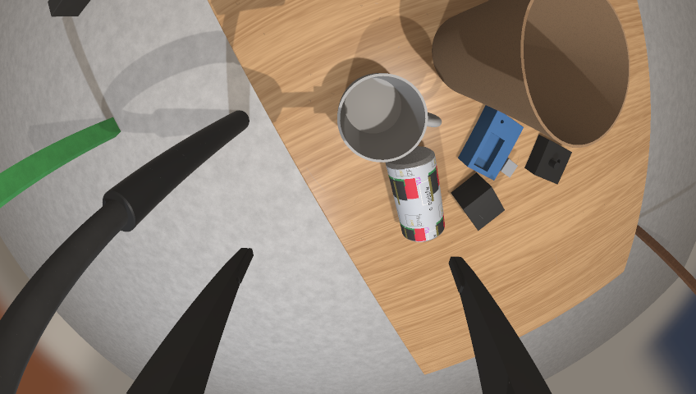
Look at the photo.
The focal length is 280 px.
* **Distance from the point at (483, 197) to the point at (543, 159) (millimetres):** 132
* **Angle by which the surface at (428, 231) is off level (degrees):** 1
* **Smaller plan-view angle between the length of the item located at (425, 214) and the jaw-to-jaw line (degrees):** 72
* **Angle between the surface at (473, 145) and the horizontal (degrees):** 90
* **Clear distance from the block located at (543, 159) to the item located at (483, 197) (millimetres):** 78
